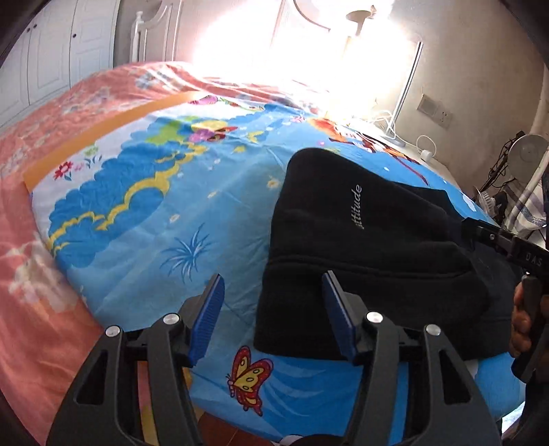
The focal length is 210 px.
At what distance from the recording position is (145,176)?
0.24m

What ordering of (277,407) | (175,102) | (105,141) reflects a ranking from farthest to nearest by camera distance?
(175,102) > (105,141) > (277,407)

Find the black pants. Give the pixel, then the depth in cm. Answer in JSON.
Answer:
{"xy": [360, 260], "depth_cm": 14.6}

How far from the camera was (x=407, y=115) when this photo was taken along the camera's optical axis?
0.69 meters

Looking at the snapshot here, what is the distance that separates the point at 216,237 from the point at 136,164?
0.614ft

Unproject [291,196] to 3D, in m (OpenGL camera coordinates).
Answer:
(0.016, 0.027, -0.189)

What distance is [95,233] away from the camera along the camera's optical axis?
0.17m

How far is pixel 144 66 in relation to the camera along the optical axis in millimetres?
601

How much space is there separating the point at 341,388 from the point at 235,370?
7.9 centimetres

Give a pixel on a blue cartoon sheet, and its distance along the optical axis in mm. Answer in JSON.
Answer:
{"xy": [154, 212], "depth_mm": 201}

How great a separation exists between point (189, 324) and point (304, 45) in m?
0.99

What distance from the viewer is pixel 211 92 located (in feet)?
1.95

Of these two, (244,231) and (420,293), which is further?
(244,231)

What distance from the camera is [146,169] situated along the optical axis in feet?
0.82

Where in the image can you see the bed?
(34, 274)

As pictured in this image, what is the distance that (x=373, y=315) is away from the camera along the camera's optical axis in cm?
7.2

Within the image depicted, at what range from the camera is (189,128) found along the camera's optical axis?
34.7cm

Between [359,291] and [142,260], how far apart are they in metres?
0.18

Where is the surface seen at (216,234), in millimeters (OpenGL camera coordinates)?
(-53, -8, -193)

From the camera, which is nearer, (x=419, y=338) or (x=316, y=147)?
(x=419, y=338)
